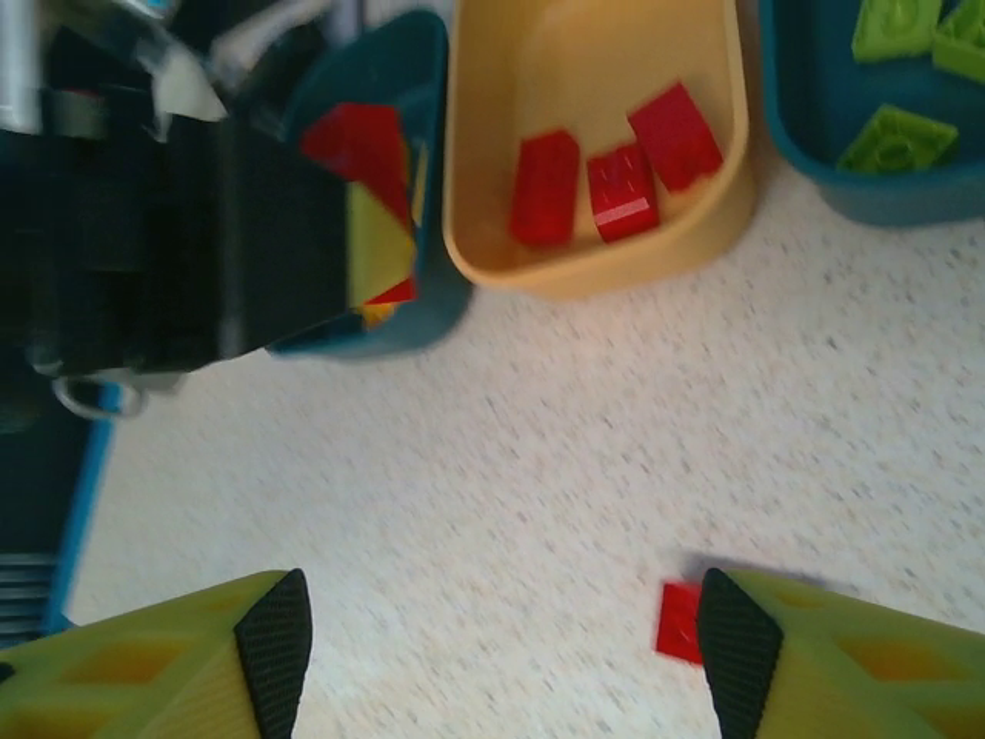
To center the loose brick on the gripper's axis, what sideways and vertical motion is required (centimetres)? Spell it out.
Eight centimetres right / fourteen centimetres down.
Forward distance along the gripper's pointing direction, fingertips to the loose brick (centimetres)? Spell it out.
Twelve centimetres.
